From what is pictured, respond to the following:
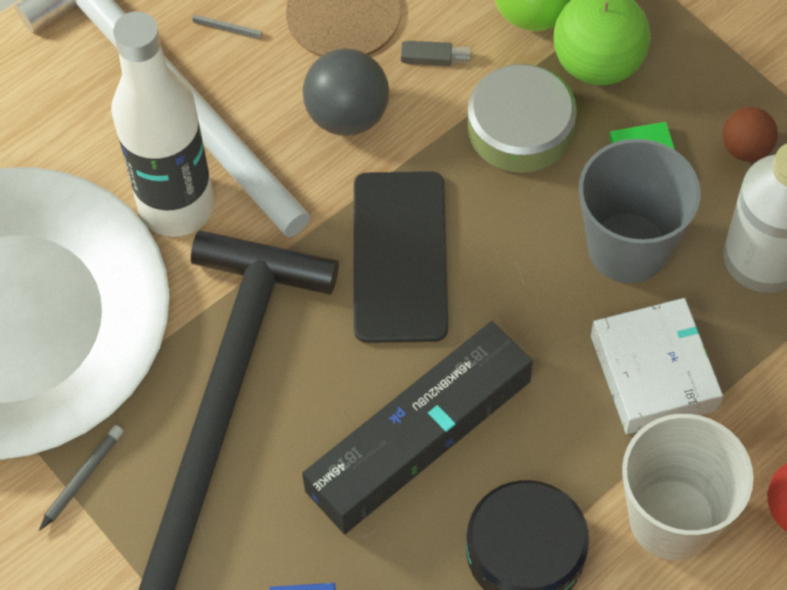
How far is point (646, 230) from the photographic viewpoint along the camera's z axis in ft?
4.691

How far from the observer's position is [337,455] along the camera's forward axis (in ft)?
4.295

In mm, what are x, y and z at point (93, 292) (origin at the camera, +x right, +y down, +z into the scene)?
(-229, -2, 1412)

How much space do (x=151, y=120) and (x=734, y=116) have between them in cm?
45.7

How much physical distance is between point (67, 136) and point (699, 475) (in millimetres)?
569

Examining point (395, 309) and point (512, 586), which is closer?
point (512, 586)

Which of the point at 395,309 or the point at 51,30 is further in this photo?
the point at 51,30

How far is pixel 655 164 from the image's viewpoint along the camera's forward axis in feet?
4.541

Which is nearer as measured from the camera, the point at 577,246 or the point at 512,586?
the point at 512,586

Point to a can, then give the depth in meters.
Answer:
(526, 538), 1.282 meters

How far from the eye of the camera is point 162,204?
1.397 metres

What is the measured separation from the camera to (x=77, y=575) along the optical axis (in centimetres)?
131.2

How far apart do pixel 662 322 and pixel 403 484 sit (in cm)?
22.6

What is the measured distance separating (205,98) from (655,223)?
1.233 feet

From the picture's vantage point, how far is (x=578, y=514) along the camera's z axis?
50.76 inches

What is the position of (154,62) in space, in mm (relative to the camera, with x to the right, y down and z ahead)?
(-163, -159, 1266)

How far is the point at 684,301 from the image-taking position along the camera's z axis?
4.509 feet

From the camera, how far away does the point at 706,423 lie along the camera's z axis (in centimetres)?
126.7
